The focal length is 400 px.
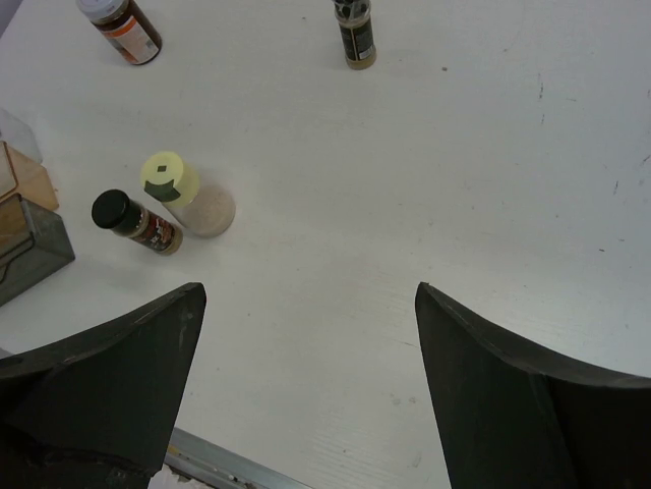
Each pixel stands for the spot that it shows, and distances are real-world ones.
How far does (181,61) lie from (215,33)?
0.207 feet

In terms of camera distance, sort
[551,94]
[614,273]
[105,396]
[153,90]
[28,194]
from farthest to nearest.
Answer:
[153,90], [28,194], [551,94], [614,273], [105,396]

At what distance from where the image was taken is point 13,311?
0.49 m

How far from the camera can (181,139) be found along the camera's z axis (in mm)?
520

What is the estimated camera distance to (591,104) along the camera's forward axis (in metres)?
0.43

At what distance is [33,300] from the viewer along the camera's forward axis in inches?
19.37

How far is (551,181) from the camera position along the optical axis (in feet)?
1.36

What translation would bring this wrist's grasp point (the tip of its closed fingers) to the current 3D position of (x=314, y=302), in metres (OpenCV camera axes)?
(-0.005, 0.038, 0.275)

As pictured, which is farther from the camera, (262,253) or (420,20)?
(420,20)

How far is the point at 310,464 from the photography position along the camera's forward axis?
379 mm

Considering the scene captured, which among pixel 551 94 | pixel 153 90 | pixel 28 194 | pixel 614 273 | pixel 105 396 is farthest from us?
pixel 153 90

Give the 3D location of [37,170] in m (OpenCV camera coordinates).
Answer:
(-0.382, -0.106, 0.522)

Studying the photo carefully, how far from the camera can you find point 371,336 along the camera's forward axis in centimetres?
40.3

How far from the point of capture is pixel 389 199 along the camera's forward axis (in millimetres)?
441

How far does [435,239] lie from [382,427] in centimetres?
19.4

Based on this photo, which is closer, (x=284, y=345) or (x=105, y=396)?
(x=105, y=396)

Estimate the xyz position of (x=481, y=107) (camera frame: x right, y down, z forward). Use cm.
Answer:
(17.8, -16.3, 45.2)

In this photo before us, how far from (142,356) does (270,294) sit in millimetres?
335

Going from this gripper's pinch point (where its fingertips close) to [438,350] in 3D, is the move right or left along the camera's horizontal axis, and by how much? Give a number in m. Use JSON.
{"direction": "right", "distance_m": 0.041}

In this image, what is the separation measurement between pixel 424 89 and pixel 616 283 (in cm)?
29.1

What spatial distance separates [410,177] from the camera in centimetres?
44.4

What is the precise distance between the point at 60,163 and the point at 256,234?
0.32 meters

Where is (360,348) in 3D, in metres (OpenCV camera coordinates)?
(0.035, 0.099, 0.401)

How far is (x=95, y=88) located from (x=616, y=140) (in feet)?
2.21

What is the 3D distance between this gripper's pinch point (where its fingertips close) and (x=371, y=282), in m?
0.28

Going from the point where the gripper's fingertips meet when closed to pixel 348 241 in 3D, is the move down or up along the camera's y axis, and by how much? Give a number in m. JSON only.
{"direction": "up", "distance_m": 0.026}

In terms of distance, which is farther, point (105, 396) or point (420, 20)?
point (420, 20)
